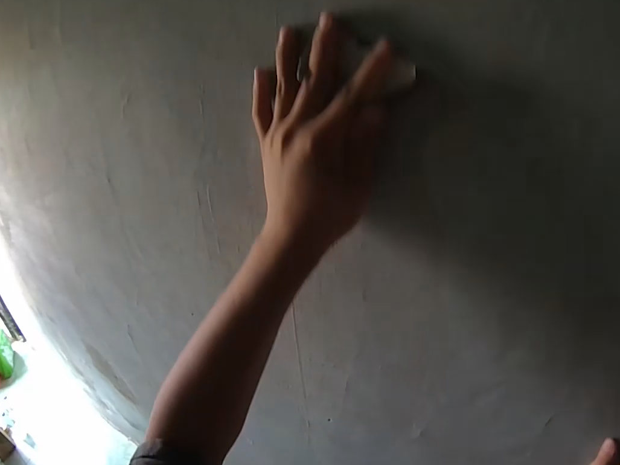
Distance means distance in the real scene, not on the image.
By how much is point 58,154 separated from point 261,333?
1.718 feet

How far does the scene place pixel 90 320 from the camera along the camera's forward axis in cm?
84.2

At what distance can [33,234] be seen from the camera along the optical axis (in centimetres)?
80.1

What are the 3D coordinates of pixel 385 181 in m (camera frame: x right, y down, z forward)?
(0.056, -0.040, 0.277)

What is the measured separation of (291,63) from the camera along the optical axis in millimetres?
258

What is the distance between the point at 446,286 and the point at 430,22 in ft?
0.703

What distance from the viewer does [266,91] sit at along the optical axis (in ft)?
0.927

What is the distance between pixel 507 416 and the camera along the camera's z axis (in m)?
0.332

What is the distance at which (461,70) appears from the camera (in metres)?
0.212

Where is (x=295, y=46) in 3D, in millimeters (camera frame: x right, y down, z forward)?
(-15, -140, 254)

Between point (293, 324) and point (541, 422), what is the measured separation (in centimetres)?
31.2

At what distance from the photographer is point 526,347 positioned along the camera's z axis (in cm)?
28.5

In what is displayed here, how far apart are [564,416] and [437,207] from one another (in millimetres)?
277

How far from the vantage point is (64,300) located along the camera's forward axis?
2.982 ft

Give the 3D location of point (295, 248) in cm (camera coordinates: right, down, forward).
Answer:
(-1.1, 1.2, 27.7)

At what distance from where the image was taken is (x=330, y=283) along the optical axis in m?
0.361

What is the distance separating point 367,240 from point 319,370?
210 mm
